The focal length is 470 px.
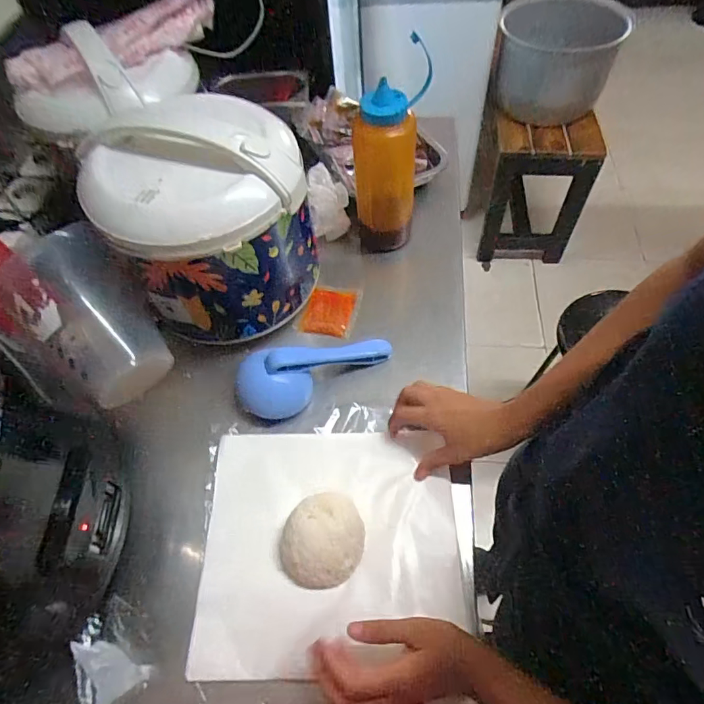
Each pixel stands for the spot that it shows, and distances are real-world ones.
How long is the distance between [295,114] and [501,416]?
62.9 cm

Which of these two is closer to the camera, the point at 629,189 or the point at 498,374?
the point at 498,374

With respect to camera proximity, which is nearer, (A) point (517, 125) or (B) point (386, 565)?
(B) point (386, 565)

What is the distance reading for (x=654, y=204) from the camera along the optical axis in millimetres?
1684

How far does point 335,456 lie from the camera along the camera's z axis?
56.0 cm

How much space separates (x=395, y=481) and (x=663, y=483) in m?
0.261

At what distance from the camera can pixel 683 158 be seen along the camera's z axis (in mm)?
1598

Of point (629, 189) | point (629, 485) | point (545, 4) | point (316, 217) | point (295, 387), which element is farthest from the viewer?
point (629, 189)

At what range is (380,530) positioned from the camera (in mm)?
520

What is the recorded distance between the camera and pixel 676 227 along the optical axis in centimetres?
168.6

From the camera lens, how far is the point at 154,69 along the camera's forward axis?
62.8 centimetres

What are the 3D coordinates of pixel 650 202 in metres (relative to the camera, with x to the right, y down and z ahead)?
(1.066, -0.535, 1.682)

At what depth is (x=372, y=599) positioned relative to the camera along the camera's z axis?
0.484 m

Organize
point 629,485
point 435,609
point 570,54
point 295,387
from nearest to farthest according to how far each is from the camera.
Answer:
point 629,485, point 435,609, point 295,387, point 570,54

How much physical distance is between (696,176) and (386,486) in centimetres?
174.9

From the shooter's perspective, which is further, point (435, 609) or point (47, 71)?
point (47, 71)

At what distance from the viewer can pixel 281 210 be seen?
511 millimetres

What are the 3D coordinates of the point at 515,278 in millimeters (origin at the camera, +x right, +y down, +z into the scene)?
(589, -264, 1696)

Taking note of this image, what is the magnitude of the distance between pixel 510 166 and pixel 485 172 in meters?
0.386

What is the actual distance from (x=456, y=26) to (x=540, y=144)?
1.283ft

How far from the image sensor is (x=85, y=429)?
0.569 m

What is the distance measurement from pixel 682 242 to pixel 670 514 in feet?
5.515

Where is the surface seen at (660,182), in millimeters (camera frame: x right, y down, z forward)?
(1076, -591, 1643)
